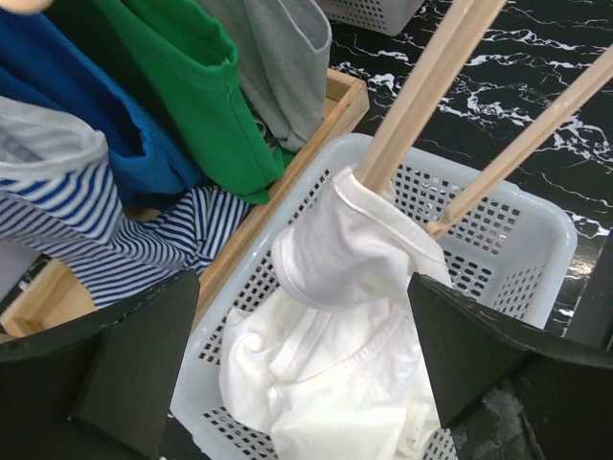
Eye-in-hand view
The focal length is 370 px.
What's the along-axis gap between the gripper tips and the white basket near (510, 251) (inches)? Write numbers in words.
Six inches.

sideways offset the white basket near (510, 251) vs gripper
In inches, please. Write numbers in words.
Right eight inches.

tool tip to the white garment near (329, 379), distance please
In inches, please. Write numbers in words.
Eight inches.

